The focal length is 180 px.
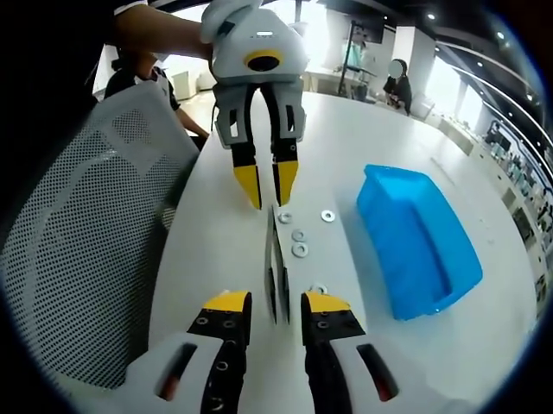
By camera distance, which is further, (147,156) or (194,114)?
(194,114)

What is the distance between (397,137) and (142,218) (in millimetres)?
597

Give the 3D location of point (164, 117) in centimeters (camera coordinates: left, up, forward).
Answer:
(16.8, 13.7, 20.5)

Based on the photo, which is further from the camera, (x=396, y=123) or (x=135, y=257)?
(x=396, y=123)

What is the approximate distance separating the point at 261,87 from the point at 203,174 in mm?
142

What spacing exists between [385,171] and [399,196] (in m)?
0.057

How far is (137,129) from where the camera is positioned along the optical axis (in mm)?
162

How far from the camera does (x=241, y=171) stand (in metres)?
0.163

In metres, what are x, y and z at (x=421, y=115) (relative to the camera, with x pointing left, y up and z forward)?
(-1.787, 1.202, 1.530)

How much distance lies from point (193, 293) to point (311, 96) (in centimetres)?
71.8

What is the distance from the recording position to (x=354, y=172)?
0.863 feet

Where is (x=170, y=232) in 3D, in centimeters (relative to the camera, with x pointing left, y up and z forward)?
(11.6, -2.3, 17.0)

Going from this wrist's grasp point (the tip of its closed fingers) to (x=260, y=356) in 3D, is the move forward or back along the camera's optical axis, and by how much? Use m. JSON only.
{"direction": "back", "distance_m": 0.022}

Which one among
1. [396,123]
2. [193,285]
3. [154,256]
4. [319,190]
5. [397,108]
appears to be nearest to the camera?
[193,285]

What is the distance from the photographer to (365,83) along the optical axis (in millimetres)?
1724

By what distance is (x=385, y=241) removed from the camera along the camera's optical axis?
0.506ft

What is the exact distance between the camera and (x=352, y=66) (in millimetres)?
1315

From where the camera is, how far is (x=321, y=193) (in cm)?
22.5

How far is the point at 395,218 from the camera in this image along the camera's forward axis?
14.0 cm

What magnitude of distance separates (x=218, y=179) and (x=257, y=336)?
19.0 cm

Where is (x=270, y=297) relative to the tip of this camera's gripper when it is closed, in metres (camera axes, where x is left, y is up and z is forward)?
(0.011, -0.010, 0.012)

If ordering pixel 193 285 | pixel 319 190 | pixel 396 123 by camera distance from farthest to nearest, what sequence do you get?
pixel 396 123, pixel 319 190, pixel 193 285

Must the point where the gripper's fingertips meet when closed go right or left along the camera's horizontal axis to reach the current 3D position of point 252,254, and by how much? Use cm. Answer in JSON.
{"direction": "left", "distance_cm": 2.8}

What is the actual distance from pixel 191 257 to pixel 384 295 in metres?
0.188

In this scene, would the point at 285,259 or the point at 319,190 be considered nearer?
the point at 285,259

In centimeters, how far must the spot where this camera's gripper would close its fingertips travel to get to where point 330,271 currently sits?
5.4
